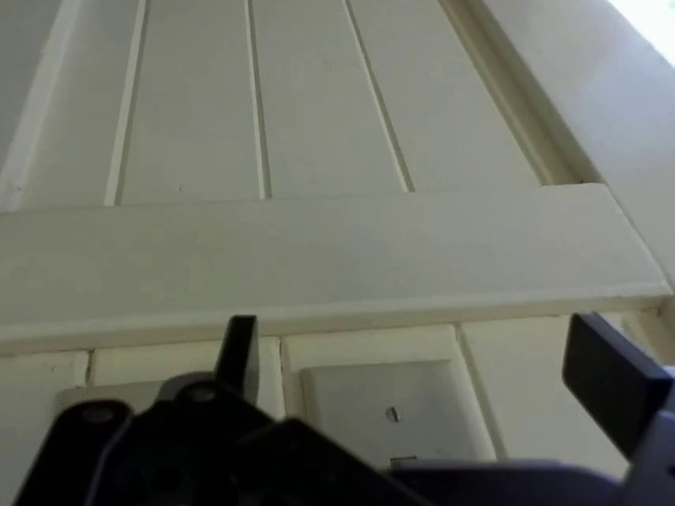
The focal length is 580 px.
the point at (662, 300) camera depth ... 28 cm
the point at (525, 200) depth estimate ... 31 cm
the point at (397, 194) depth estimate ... 30 cm
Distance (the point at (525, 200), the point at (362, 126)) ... 12 cm
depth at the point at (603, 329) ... 15 cm
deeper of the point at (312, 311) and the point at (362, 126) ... the point at (362, 126)
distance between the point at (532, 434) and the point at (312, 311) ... 10 cm
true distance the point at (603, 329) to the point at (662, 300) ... 16 cm
